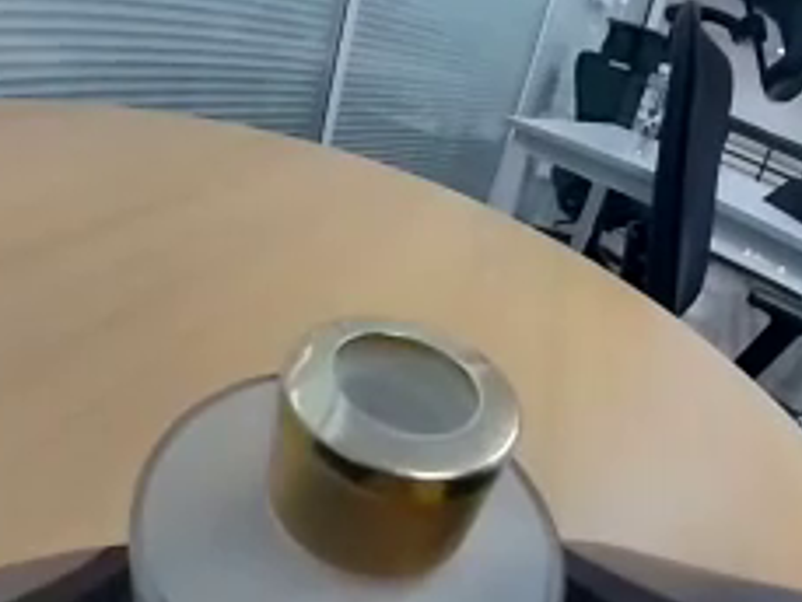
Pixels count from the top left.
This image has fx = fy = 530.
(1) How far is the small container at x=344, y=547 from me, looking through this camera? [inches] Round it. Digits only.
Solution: 2
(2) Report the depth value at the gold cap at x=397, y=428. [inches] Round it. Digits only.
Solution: 2
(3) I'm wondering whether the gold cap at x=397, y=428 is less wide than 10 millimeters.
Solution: No
